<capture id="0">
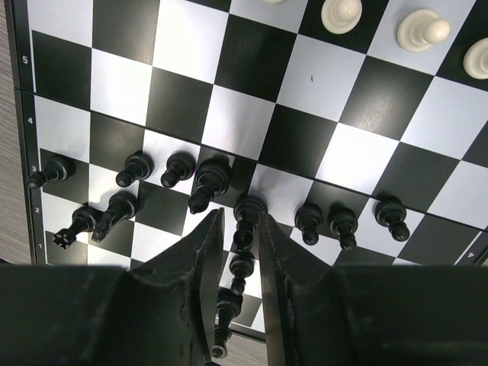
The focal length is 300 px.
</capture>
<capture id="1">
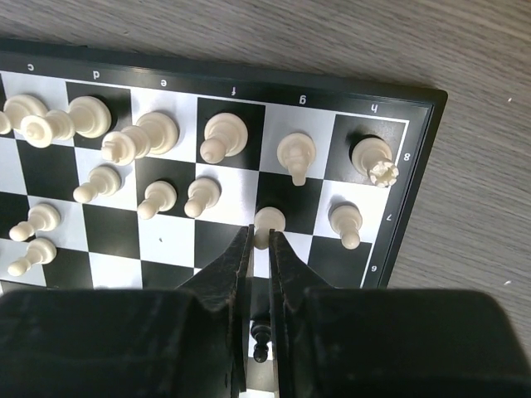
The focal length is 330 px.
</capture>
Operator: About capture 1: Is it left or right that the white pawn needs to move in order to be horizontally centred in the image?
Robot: Right.
